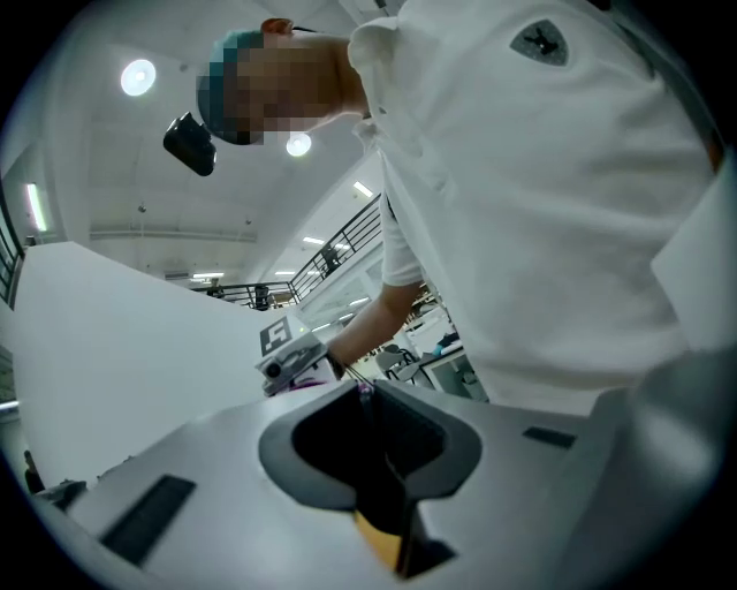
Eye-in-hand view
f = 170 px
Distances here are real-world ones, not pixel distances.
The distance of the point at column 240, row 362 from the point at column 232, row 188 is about 419 centimeters.
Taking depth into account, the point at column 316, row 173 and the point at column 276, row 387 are 511 centimeters apart.
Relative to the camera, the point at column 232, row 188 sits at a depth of 331 centimeters.
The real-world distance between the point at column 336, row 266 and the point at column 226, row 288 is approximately 298 centimeters.
